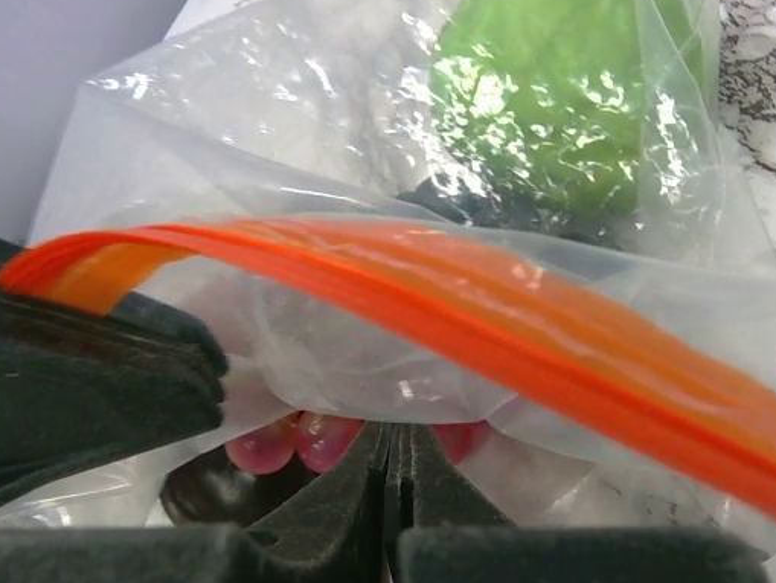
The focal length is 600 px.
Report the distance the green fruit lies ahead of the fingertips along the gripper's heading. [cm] 6.0 cm
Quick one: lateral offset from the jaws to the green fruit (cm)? 3.5 cm right
